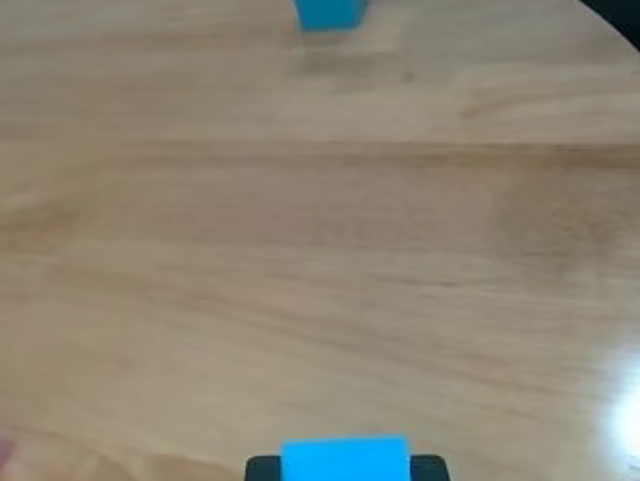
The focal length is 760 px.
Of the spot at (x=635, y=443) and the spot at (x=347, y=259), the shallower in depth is the spot at (x=635, y=443).
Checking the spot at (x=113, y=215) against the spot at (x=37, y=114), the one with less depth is the spot at (x=113, y=215).
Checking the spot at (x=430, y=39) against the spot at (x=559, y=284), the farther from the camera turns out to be the spot at (x=430, y=39).
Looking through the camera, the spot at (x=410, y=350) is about 9 in away.
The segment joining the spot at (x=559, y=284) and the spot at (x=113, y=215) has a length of 7 in.
